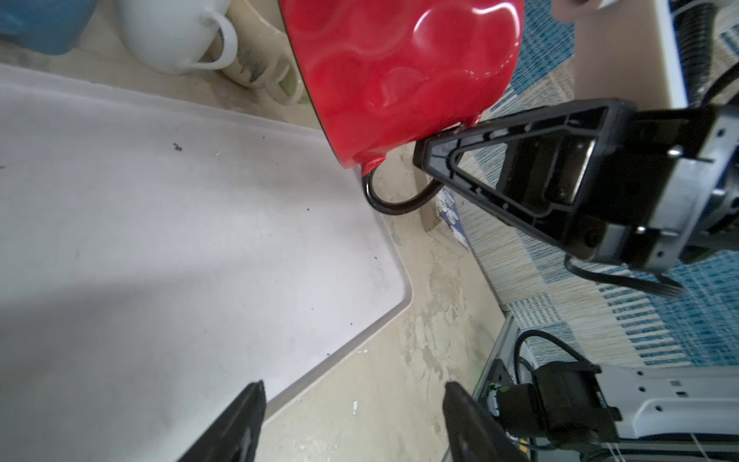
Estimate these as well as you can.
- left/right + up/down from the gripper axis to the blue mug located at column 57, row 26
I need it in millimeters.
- You'd move 204 millimeters to the left and 122 millimeters up.
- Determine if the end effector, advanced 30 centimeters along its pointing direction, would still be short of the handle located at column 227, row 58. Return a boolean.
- False
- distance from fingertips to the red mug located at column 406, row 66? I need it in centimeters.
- approx 11.1 centimeters
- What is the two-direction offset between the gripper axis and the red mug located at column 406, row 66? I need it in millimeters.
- The alignment correction needed for the red mug located at column 406, row 66 in the gripper frame is 20 millimeters to the right and 94 millimeters up.
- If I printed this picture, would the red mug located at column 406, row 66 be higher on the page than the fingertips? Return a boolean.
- True.
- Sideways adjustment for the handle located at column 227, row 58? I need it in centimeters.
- 11.4 centimeters to the left.
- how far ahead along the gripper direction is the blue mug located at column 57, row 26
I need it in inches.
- Roughly 6.0 inches.
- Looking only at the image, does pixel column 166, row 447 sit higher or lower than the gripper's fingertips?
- In the image, pixel column 166, row 447 appears lower than the gripper's fingertips.
